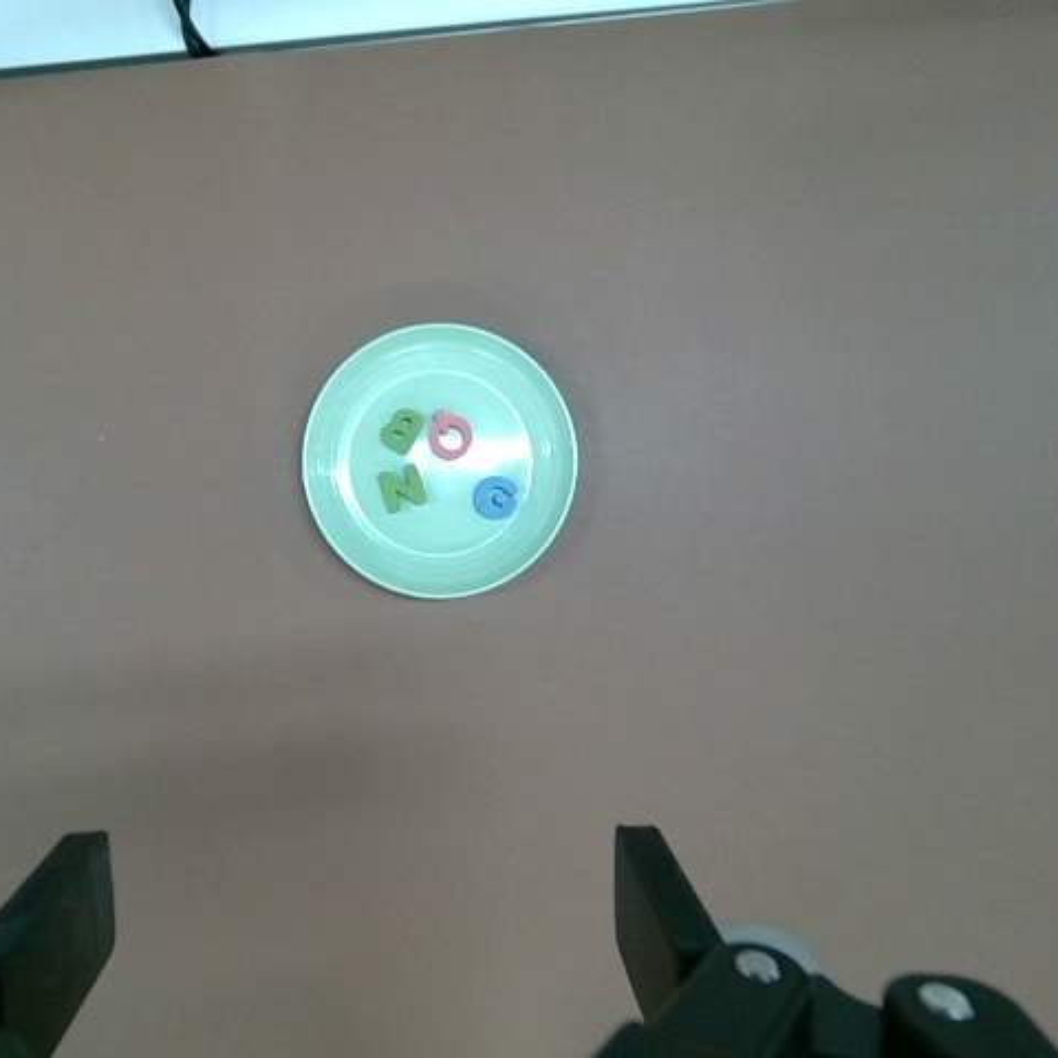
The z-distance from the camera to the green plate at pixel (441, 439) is 0.634 meters.
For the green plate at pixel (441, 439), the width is 0.198 meters.
